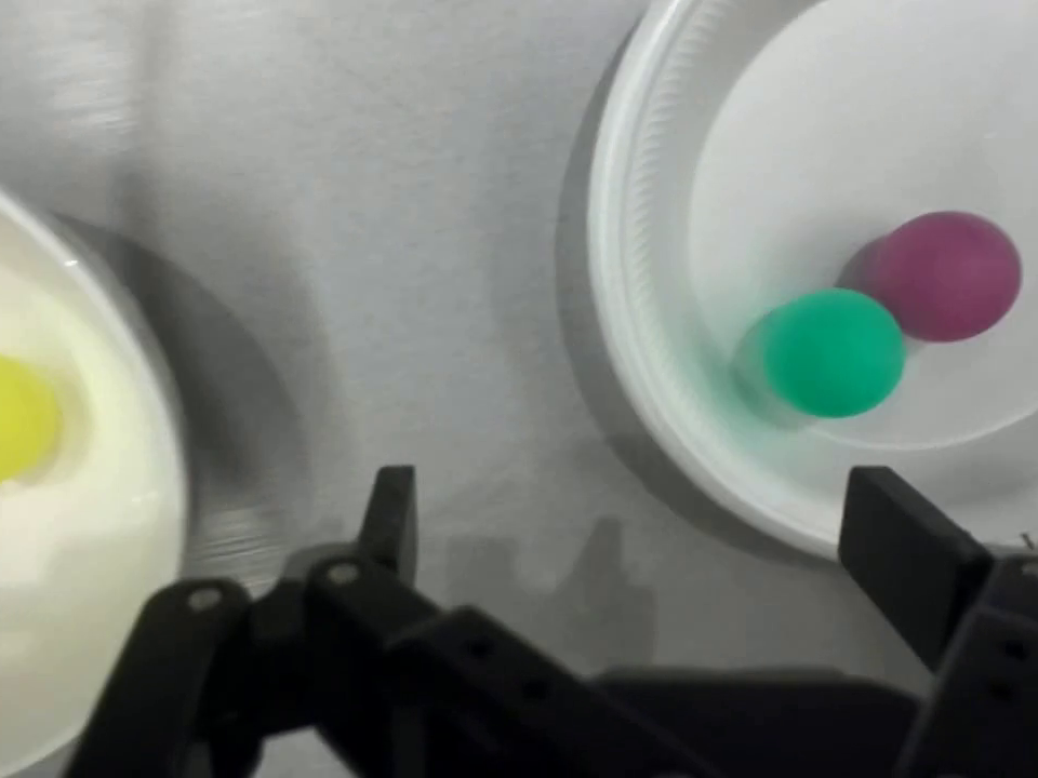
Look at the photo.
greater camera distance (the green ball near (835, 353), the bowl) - the bowl
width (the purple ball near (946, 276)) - 0.037 m
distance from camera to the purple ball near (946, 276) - 0.219 m
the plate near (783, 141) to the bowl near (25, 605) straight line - 0.281 m
